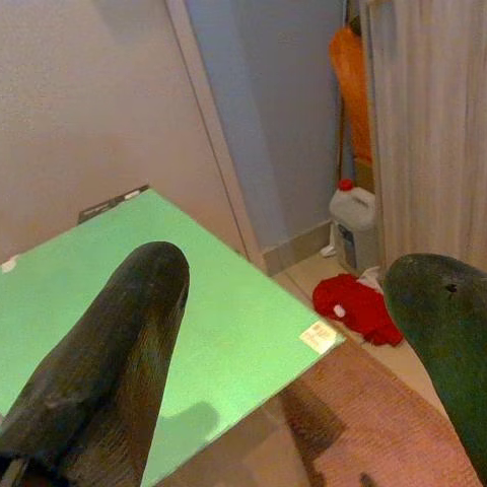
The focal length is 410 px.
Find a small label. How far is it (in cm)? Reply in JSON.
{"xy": [320, 336], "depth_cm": 37.2}
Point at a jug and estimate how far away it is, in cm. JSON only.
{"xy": [353, 225], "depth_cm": 106.4}
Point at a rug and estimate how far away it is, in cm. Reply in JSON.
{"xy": [373, 416], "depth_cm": 88.0}
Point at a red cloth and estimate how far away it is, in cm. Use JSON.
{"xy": [359, 305], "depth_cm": 107.9}
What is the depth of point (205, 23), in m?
0.91
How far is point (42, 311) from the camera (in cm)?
51.0
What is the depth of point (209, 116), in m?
1.00
